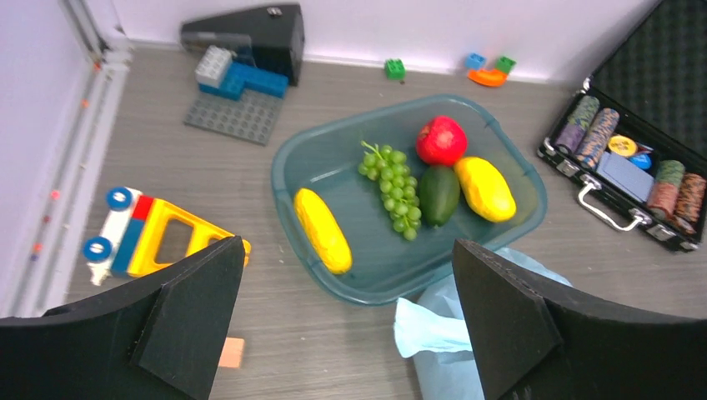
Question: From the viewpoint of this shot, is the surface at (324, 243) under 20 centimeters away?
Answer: no

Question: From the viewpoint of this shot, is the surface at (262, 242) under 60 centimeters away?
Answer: yes

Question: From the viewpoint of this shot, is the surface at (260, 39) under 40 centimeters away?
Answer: no

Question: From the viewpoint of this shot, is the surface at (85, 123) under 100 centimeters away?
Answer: yes

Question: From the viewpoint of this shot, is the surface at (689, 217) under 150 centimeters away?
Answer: yes

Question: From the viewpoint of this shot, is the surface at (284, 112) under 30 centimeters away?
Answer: no

